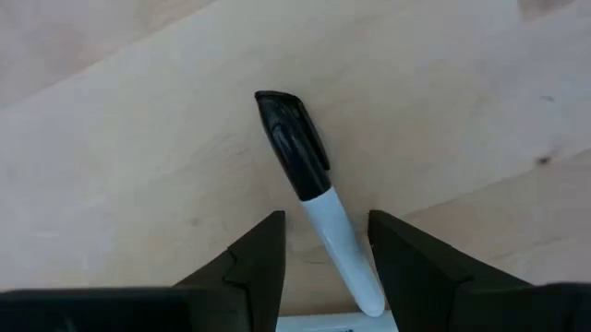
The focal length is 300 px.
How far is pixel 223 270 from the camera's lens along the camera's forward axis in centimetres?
6.4

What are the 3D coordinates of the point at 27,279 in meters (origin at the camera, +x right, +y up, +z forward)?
(-0.121, -0.050, 0.133)

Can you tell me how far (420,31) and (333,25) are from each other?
0.028 metres

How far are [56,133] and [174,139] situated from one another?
0.158 feet

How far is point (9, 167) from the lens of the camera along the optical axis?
12.1 centimetres

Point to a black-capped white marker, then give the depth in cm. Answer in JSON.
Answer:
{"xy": [319, 217], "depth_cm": 10.2}

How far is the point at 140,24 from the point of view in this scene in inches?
4.07

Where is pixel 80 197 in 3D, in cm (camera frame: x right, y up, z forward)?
(-8.9, -1.2, 12.1)

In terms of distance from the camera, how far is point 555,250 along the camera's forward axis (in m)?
0.109

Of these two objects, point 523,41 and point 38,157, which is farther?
point 38,157

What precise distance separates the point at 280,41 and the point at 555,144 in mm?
100

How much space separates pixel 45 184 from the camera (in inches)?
4.76

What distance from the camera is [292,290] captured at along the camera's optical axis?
121 mm

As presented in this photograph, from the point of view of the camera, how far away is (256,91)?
0.344 feet

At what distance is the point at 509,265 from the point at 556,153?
0.044m

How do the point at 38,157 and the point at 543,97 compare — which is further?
the point at 38,157

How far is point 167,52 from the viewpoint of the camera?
10.5cm
